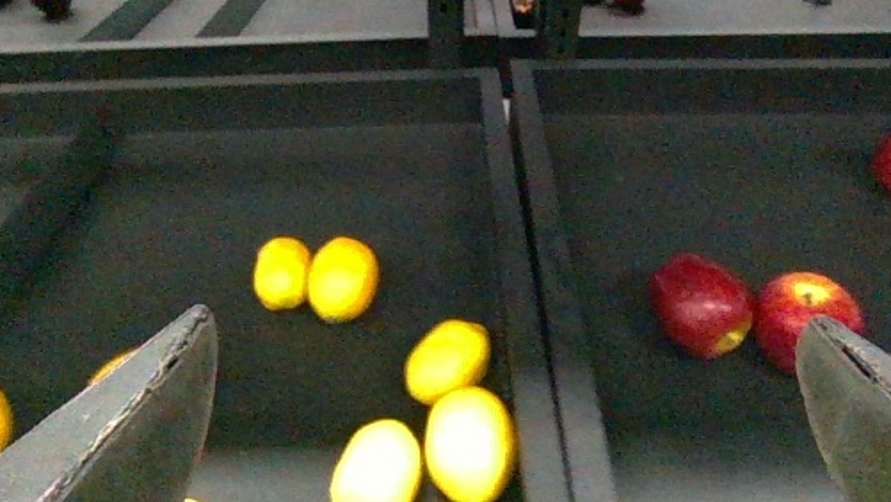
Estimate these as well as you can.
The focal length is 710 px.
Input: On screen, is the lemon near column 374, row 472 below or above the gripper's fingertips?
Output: below
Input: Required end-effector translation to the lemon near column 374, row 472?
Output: 6.0 cm left / 34.9 cm down / 24.2 cm forward
